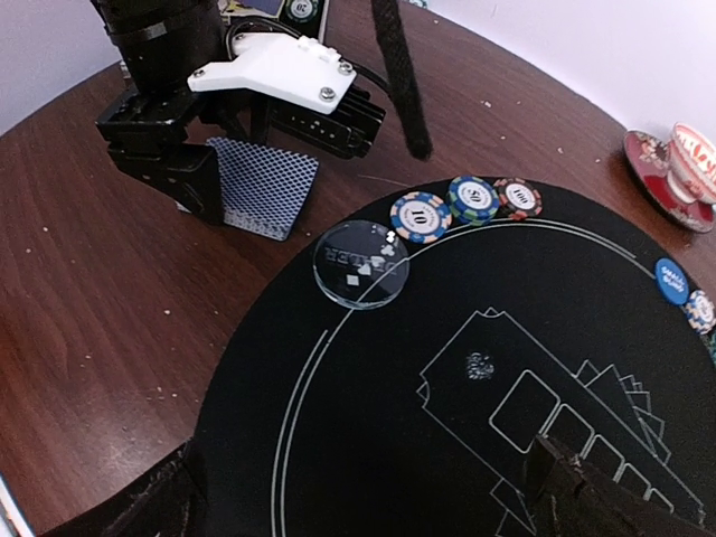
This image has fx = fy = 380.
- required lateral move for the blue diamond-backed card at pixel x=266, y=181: Left
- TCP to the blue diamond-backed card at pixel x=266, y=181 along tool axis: 7 inches
